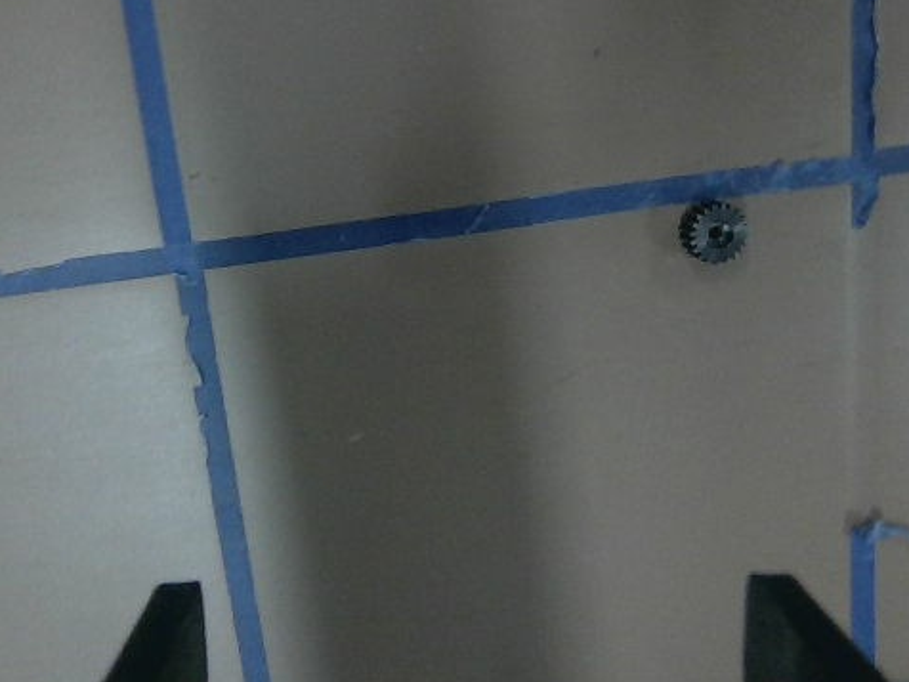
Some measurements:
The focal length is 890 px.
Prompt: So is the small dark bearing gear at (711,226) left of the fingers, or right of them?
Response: Easy: right.

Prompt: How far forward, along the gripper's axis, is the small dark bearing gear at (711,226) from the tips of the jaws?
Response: Around 156 mm forward.

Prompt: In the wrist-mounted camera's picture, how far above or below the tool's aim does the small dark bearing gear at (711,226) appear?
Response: It's 58 mm up.

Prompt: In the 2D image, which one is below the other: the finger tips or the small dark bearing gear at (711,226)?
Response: The finger tips appear below the small dark bearing gear at (711,226) in the 2D image.

